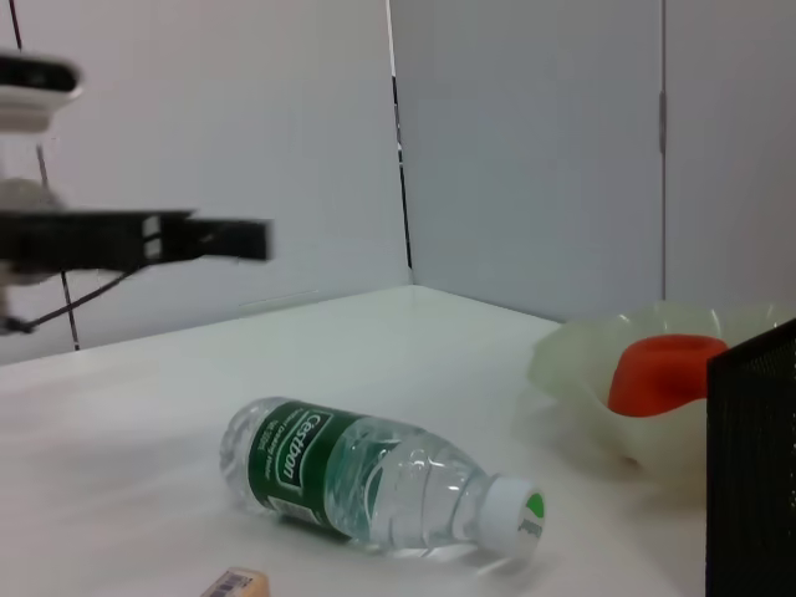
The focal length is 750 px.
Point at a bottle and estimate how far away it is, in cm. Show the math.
Location: (374, 478)
Edges: (366, 547), (398, 421)
Span in pixels = sqrt((398 - 366)**2 + (547 - 421)**2) = 130 px
Physical span ~ 6.1 cm
Depth = focal length * physical span / span in pixels = 750 * 6.1 / 130 = 35.2 cm
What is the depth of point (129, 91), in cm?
79.7
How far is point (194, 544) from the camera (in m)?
0.394
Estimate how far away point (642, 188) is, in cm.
63.3
